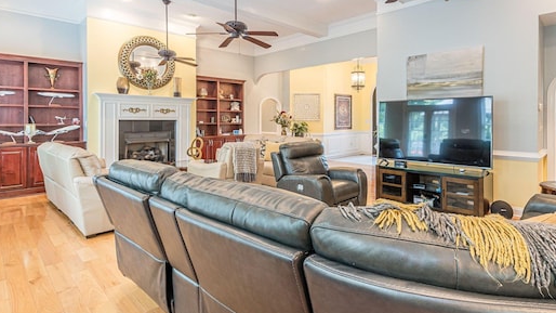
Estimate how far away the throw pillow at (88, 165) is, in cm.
328.3
